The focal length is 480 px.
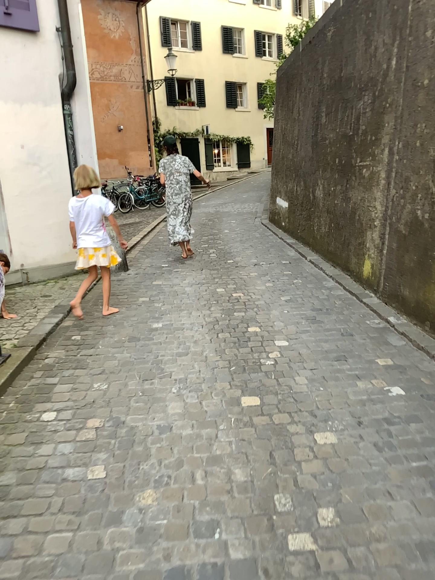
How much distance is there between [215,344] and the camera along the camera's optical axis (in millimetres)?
3582

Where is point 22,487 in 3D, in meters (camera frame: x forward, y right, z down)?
(2.12, -0.86, 0.87)

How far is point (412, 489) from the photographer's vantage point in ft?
6.68

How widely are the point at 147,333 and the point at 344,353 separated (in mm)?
1512

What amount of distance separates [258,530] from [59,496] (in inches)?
33.7

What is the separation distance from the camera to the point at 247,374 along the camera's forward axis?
10.2 ft

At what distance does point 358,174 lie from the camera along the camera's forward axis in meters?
4.92

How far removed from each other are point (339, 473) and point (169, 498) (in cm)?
75

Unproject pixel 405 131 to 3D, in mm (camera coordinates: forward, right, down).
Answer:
(3961, 1530, -1283)

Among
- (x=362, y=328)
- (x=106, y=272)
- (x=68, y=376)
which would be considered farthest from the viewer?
(x=106, y=272)

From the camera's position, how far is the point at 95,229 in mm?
4090

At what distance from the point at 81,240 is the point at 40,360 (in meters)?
1.15

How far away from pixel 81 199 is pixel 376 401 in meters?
2.79

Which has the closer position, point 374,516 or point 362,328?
point 374,516

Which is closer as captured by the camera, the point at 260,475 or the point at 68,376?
the point at 260,475

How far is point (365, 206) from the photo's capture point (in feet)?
15.6

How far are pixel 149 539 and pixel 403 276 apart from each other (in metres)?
2.98

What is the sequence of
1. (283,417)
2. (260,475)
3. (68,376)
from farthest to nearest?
(68,376) → (283,417) → (260,475)

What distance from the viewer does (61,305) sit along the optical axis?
4.41 metres

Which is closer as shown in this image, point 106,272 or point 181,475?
point 181,475

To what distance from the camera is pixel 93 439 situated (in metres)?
2.44

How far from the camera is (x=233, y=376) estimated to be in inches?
121

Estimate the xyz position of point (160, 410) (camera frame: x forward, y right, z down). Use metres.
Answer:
(2.70, -0.32, 0.68)
